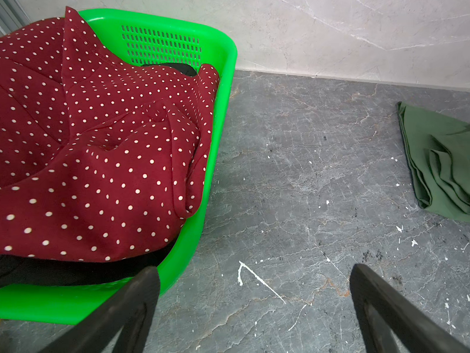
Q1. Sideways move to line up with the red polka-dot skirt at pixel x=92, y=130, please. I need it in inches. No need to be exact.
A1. 8 inches to the left.

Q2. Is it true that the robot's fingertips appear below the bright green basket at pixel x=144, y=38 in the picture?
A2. Yes.

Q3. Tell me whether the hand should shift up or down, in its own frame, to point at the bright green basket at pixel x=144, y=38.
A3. Up.

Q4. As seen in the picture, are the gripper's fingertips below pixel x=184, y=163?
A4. Yes.

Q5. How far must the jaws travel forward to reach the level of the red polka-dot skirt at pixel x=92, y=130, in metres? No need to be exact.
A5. 0.17 metres.

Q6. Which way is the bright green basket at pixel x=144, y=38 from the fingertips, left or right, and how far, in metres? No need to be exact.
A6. 0.19 metres to the left.

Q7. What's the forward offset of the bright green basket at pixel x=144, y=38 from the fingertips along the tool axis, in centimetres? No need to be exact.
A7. 34 centimetres.

